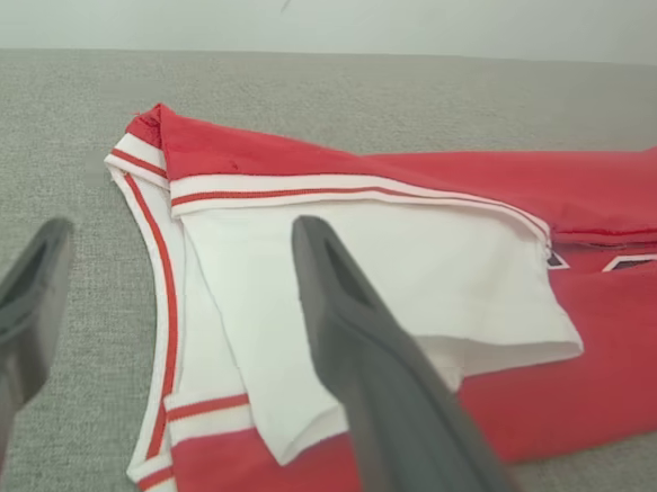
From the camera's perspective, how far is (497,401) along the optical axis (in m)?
0.217

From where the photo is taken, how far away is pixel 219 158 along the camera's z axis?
24.6 centimetres

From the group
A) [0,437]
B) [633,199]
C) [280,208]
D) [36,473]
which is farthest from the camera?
[633,199]

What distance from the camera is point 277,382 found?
0.620 ft

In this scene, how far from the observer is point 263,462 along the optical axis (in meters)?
0.172

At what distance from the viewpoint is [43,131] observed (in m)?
0.276

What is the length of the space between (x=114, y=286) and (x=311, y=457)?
98mm

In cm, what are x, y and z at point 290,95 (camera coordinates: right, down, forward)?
(-2.5, -10.3, 37.5)

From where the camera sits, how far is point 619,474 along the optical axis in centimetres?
22.1

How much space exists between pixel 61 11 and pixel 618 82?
0.533 meters

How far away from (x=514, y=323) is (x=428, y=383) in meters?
0.148

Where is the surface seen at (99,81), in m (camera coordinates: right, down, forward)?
(-0.152, -0.113, 0.342)

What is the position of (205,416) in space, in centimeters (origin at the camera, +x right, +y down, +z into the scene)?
(-3.9, 5.6, 17.7)

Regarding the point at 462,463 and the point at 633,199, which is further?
the point at 633,199

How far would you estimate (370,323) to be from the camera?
8.7cm

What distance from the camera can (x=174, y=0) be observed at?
0.556 metres

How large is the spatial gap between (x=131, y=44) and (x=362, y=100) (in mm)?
322

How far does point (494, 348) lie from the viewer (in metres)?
0.212

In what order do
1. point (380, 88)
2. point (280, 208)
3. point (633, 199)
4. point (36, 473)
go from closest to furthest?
1. point (36, 473)
2. point (280, 208)
3. point (633, 199)
4. point (380, 88)

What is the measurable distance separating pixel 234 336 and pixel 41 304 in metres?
0.124

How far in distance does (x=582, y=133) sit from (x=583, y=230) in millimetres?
167

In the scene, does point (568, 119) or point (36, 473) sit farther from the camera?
point (568, 119)

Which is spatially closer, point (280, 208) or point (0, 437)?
point (0, 437)
